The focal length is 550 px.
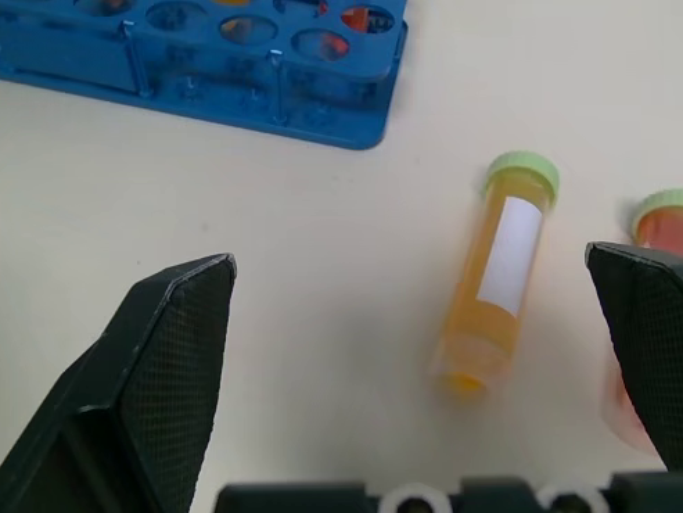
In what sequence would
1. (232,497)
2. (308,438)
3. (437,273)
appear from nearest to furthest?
1. (232,497)
2. (308,438)
3. (437,273)

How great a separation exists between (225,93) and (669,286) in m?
0.246

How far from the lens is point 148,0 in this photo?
26.1 cm

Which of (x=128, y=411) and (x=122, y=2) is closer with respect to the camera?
(x=128, y=411)

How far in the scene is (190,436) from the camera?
0.079 metres

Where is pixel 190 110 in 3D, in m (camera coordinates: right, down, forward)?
(-0.074, -0.072, 0.274)

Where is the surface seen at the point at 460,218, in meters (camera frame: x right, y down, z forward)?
(0.056, -0.018, 0.253)

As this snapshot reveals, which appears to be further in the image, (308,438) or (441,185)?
(441,185)

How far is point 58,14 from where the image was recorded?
0.249 m

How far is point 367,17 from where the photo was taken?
0.282 meters

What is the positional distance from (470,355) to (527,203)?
0.076m

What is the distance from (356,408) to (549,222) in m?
0.132

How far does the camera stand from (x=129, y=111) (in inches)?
10.85

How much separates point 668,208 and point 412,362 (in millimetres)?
132

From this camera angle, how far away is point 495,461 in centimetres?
18.7

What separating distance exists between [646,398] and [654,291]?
17mm

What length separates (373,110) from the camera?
11.22 inches

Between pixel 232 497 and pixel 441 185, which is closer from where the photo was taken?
pixel 232 497

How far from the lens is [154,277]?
0.270 feet

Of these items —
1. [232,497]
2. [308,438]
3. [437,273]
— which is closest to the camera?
[232,497]

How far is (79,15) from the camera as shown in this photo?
25.0cm

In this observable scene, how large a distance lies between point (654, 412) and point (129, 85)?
10.70 inches

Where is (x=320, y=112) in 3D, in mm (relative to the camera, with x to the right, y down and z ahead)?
(-10, -73, 280)
